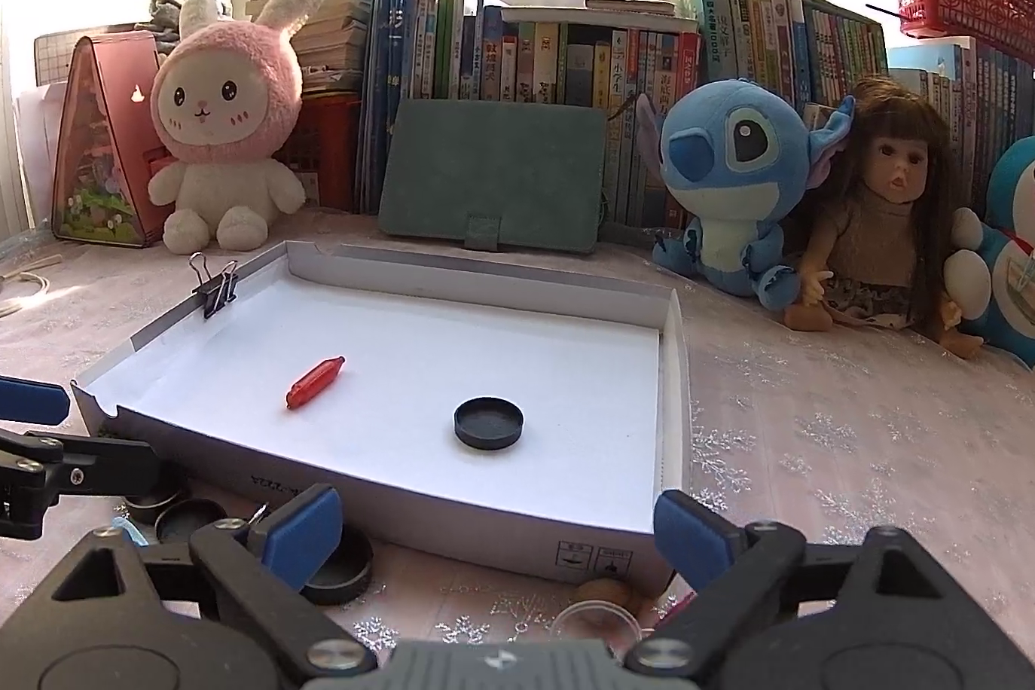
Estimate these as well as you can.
Splitting the image with a vertical line between the black binder clip and the round black cap at pixel (486, 423), is the black binder clip in the right or left part?
Left.
If this photo were mirrored horizontally, which would appear on the right, the round black cap at pixel (486, 423) or the black binder clip?
The black binder clip.
Considering only the pink-and-white bunny plush and the red crayon, is the pink-and-white bunny plush in the foreground or the background?
The background.
Suppose scene points in front of the lens get negative z values. Which object's z is the maximum of the two, the pink-and-white bunny plush or the red crayon?
The red crayon.
If this photo were flipped upside down, would the pink-and-white bunny plush appear below the black binder clip?
Yes.
